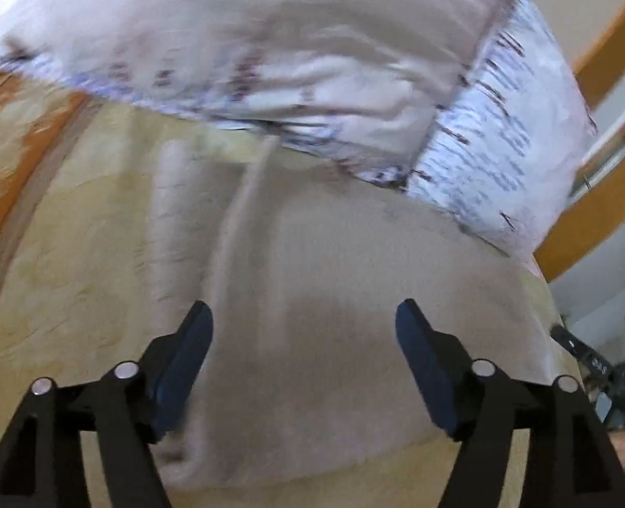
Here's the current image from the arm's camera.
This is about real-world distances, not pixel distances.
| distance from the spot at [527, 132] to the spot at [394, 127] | 23.2 centimetres |
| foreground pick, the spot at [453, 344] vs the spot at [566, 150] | the spot at [453, 344] |
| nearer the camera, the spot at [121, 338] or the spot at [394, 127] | the spot at [121, 338] |
